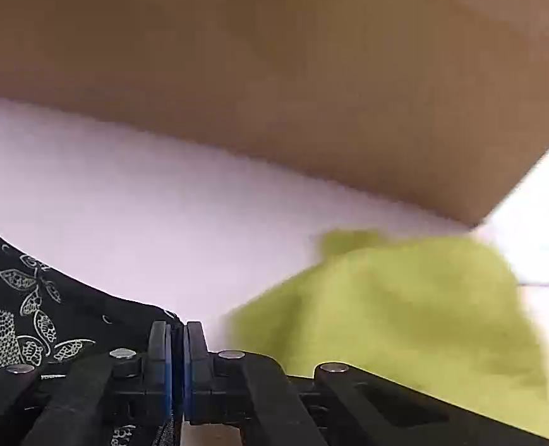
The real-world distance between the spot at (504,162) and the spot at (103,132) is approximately 240mm.
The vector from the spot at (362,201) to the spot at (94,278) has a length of 166mm.
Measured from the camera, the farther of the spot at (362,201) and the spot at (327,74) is the spot at (362,201).
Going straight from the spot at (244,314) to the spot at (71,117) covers 152mm.
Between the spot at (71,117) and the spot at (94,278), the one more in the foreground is the spot at (94,278).
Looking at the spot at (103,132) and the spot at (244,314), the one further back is the spot at (103,132).
